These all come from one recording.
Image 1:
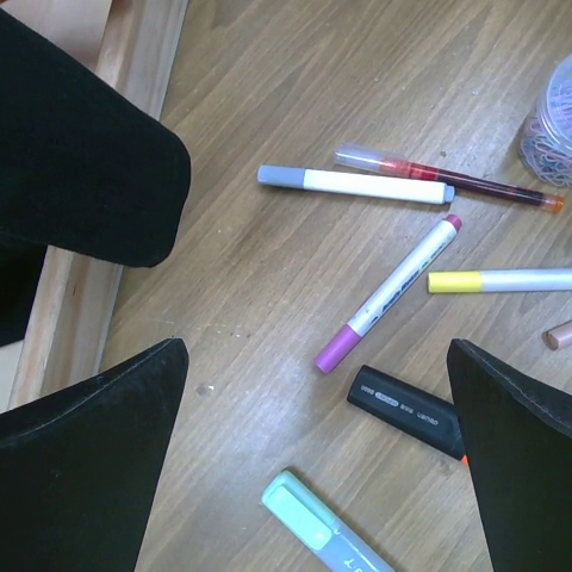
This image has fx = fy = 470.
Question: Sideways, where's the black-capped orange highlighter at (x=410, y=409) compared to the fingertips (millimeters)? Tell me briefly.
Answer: About 49mm right.

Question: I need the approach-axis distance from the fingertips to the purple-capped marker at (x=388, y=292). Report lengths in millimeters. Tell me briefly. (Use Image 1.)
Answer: Roughly 96mm ahead of the tips.

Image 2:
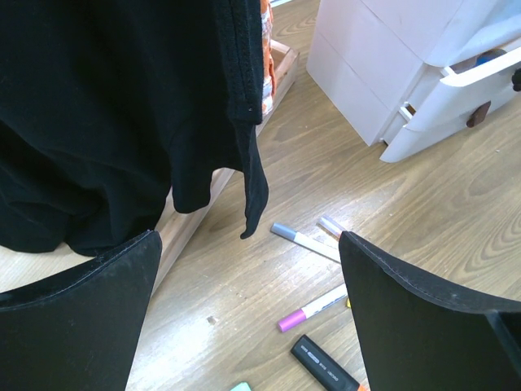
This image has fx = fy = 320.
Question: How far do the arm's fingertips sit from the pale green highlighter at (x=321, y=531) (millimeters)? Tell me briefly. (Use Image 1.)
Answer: Looks like 158mm.

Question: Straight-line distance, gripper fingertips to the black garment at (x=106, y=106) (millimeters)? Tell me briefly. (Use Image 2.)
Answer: The gap is 127mm.

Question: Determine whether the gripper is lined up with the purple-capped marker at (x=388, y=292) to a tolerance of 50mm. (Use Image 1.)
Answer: no

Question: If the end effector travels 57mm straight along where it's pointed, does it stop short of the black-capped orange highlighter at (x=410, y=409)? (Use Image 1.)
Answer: no

